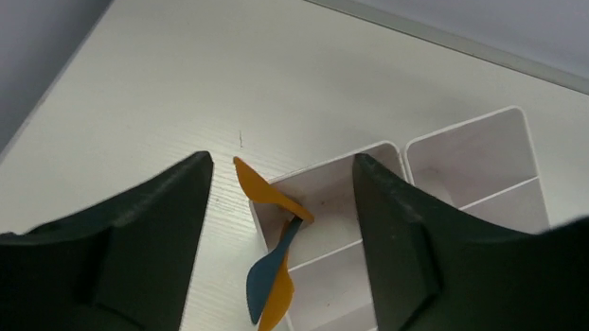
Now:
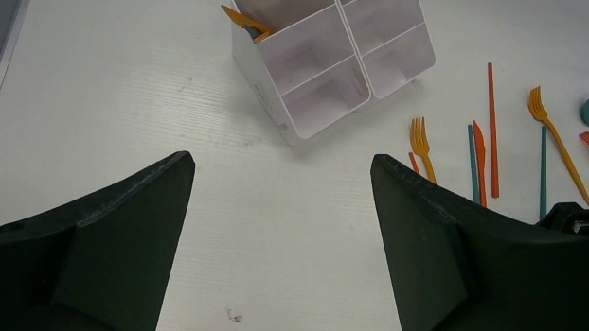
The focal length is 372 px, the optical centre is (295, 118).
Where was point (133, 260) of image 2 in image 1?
on the gripper
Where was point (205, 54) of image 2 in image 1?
[220, 226]
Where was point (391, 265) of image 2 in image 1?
on the gripper
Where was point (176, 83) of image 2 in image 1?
hidden
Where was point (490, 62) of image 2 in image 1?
out of view
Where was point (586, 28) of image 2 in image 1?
out of view
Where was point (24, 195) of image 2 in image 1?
out of view
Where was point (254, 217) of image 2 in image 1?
out of view
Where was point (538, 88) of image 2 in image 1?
out of view
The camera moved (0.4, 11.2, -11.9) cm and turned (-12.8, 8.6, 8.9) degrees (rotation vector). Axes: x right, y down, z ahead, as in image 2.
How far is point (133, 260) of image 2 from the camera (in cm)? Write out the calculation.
Same point in image 1: it moves with the camera, so can't triangulate
Depth by eye ≈ 9.8 cm
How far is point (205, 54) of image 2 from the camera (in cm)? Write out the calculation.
Same point in image 1: (220, 226)
Lens distortion: small
Corrected for the turn = (220, 226) rotated by (12.8, -8.6, -8.9) degrees = (176, 157)
Parallax in y = 157 − 54 = 103 px
Pixels from centre = 157 − 118 = 39 px
Depth = (focal length × move down − pixels from centre × move ahead) / parallax = (372 × 11.2 − 39 × (-11.9)) / 103 = (4166.4 − (-464.1)) / 103 = 4630.5 / 103 = 45.0 cm
